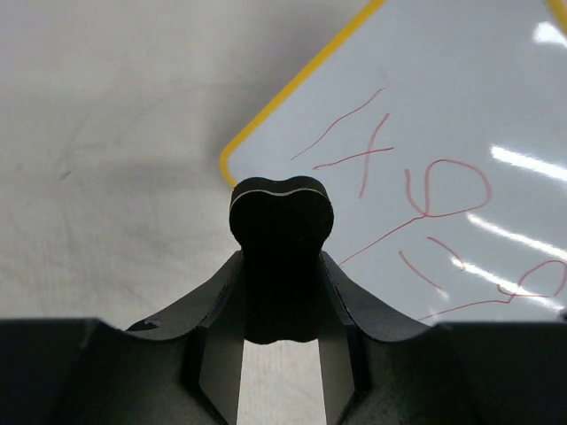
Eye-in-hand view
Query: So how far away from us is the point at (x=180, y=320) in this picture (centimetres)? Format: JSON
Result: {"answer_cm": 7.6}
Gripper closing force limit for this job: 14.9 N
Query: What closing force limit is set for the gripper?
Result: 14.9 N
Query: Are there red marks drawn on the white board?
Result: Yes, there are.
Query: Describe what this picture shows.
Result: A black gripper holds a dark object above a pale surface, beside a glossy white board with a yellow edge and red handwritten marks.
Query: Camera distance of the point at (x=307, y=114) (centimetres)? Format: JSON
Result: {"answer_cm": 22.7}
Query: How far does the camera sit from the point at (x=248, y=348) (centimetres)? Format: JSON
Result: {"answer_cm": 29.5}
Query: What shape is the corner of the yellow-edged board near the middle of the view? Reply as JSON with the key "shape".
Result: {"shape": "rounded"}
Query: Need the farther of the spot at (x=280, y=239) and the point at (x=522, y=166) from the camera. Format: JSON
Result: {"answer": "point at (x=522, y=166)"}
